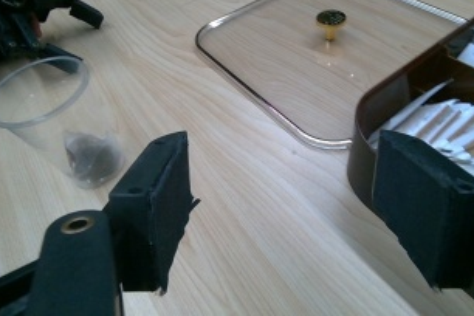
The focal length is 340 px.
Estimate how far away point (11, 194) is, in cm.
29.0
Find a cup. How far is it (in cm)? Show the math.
Pixel: (64, 126)
Edges: (39, 152), (88, 86)
Span in the image = √((88 - 39)² + (152 - 86)²) = 82 px
True span ≈ 5.9 cm
Depth = focal length × true span / span in the image = 340 × 5.9 / 82 = 24.5 cm
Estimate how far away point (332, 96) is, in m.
0.327
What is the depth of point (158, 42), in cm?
42.1
